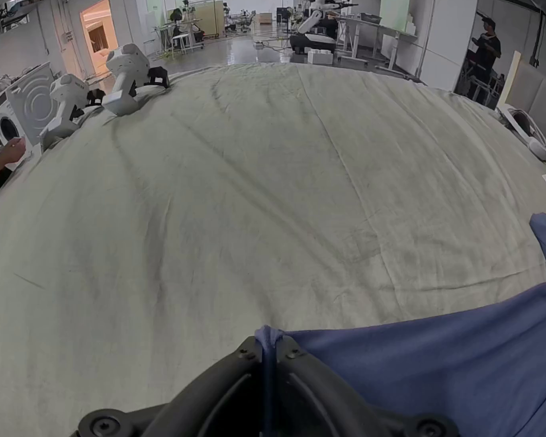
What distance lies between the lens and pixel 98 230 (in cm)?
20.9

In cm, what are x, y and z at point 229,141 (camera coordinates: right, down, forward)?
(-6.2, -11.1, 31.0)

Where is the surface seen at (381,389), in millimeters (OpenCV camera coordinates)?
(76, 114, 113)

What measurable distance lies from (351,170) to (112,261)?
286 millimetres

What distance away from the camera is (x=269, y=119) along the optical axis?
0.356m

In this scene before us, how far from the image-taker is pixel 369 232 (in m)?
0.206

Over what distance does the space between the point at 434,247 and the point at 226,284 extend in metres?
0.208

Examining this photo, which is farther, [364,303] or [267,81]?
[267,81]

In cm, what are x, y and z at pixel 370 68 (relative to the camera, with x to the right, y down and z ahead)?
(144.0, -225.7, 272.0)

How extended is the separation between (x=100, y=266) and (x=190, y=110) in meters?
0.345

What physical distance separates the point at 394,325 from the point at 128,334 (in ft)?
0.680

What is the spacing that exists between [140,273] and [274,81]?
529mm

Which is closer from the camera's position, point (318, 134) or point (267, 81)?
point (318, 134)

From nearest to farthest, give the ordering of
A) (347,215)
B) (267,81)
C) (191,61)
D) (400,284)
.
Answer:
(400,284), (347,215), (267,81), (191,61)

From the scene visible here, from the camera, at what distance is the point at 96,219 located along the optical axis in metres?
0.220

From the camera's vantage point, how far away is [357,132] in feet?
1.103

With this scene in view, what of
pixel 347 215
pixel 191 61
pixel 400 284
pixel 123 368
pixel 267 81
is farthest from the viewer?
pixel 191 61

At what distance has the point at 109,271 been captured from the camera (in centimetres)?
17.6

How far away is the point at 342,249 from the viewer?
0.194 m

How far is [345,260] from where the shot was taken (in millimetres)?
187

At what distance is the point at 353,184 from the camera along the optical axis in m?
0.251

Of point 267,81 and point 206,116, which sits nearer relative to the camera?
point 206,116

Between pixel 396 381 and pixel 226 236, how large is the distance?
0.602 feet
